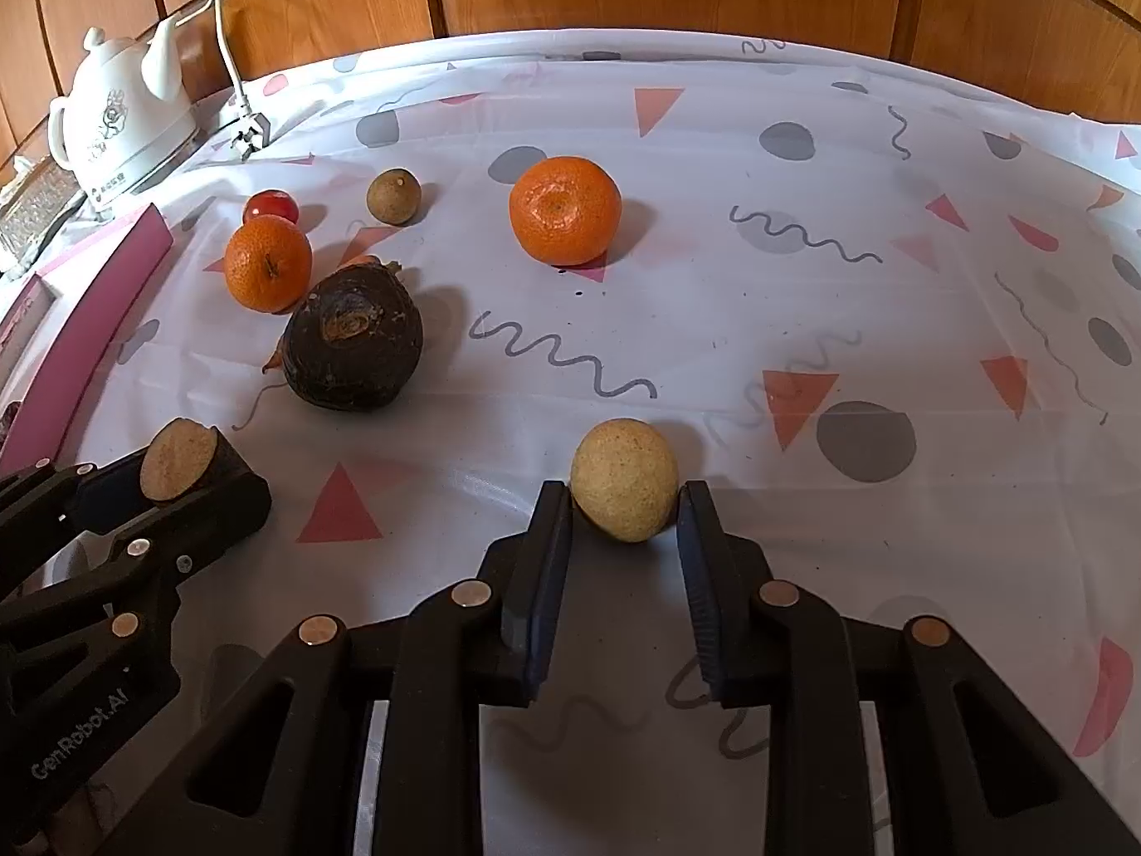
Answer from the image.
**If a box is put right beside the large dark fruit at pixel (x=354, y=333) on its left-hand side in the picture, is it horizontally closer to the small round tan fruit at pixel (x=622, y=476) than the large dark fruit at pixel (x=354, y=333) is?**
no

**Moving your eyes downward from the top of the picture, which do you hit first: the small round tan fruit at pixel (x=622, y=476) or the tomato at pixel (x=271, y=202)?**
the tomato

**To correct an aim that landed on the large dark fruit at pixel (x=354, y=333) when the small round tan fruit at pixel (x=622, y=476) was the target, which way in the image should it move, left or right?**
right

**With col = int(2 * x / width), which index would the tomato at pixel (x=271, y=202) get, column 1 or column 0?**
column 0

